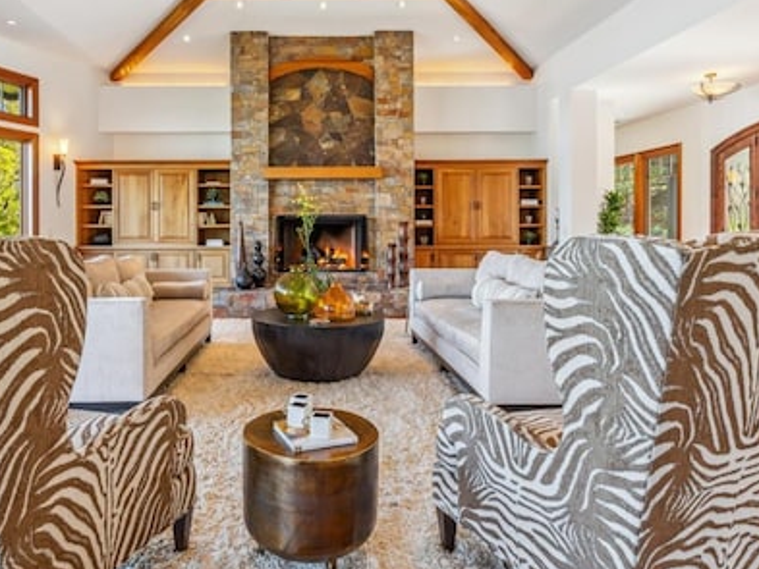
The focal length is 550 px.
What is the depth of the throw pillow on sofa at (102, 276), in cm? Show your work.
Opposite edges: (102, 254), (102, 297)
Actual size ≈ 31.5 cm
Size in pixels = 297 − 254 = 43 px
Depth = focal length × actual size / size in pixels = 550 × 31.5 / 43 = 402.9 cm
